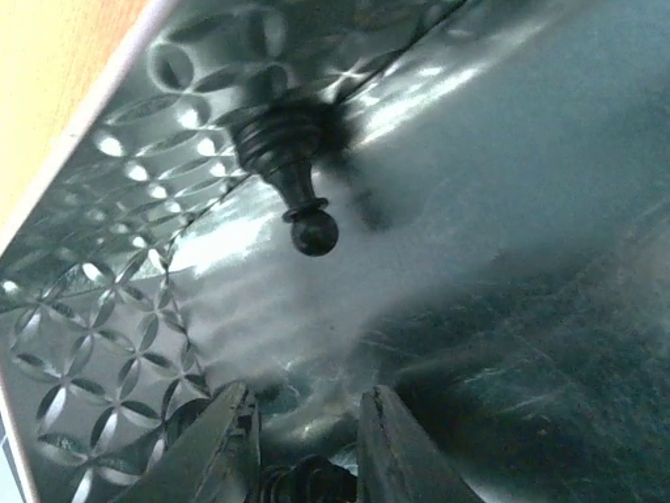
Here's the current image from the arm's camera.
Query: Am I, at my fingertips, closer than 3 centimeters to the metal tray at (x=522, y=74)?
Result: No.
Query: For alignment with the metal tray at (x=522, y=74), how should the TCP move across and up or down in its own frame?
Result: Right: 2.9 centimeters; up: 5.9 centimeters.
